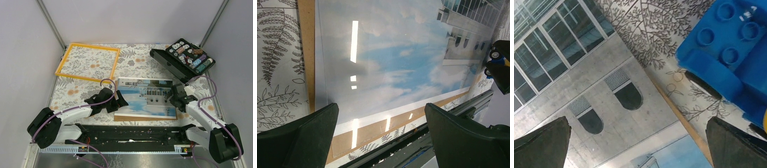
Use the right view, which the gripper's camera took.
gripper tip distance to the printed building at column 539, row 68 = 0.085 m
